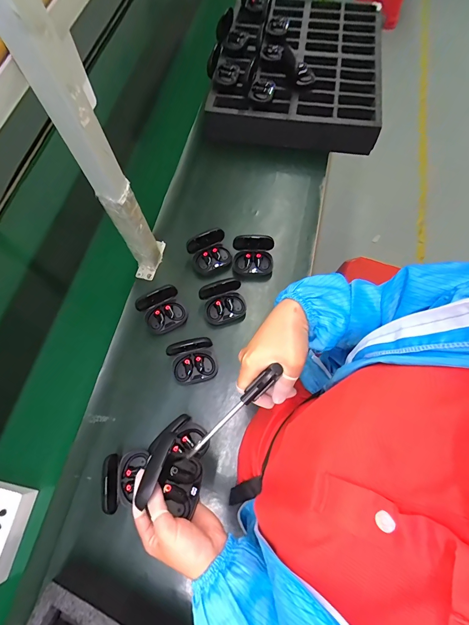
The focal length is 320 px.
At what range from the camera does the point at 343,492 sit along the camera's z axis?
8.46 inches

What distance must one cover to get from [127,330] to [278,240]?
396mm

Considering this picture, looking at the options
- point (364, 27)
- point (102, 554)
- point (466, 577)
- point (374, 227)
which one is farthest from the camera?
point (374, 227)

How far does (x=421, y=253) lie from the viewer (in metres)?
1.59

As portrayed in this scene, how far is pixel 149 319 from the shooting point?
64.7 cm

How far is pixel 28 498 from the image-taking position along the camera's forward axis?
1.811 ft

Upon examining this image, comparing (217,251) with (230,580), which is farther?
(217,251)

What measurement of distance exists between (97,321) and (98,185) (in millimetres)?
409

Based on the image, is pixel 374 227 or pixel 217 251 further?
pixel 374 227

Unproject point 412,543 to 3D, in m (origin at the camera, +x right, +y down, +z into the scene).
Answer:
(0.101, 0.131, 0.180)

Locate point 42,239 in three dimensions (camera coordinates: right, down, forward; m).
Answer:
(-0.553, -0.211, 0.912)

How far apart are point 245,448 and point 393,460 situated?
30.7cm

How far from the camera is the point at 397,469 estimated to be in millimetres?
201

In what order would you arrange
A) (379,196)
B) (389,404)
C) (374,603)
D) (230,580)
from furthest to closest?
(379,196) → (230,580) → (389,404) → (374,603)

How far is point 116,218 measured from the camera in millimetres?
551

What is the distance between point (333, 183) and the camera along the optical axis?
61.41 inches

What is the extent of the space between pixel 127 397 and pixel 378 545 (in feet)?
1.75

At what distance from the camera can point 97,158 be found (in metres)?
0.44

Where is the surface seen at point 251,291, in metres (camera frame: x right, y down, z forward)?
(0.039, -0.046, 0.698)

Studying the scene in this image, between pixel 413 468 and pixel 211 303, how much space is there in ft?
1.64

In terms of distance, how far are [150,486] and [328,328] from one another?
0.26 meters

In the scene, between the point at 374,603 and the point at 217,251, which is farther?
the point at 217,251

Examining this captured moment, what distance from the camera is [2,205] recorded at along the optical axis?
0.80 meters
